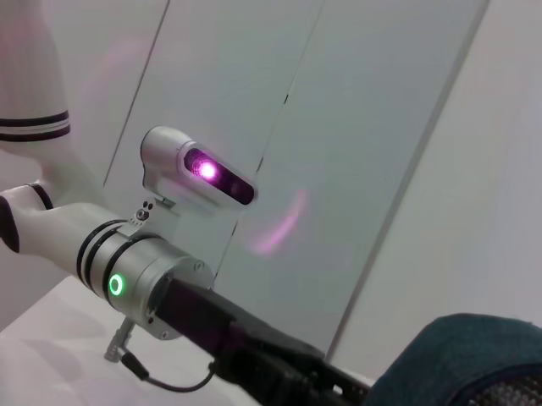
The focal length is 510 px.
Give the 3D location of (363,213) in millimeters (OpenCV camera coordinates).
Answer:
(170, 18, 1000)

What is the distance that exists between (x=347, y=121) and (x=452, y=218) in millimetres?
284

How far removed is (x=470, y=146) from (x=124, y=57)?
62.0 centimetres

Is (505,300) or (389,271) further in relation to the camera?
(389,271)

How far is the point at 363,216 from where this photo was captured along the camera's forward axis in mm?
1001

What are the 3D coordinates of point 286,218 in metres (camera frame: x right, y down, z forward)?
(0.019, 0.028, 0.999)

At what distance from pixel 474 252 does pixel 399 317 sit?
0.195 meters

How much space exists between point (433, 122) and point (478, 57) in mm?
130

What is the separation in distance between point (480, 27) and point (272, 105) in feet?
1.279

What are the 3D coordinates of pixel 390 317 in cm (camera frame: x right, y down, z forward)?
(19.3, 19.2, 87.2)

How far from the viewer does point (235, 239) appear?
100.4 centimetres

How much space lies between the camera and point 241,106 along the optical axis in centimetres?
95.6

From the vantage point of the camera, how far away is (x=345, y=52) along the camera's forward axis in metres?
0.943

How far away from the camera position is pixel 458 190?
0.800 m

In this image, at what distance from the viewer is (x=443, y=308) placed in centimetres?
74.1

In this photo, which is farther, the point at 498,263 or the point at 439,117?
the point at 439,117

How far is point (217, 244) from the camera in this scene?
3.297ft

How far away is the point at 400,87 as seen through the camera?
0.956 meters

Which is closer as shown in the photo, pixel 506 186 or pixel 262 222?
pixel 506 186

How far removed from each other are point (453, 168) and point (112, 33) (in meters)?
0.641

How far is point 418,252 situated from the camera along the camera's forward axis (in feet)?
2.805
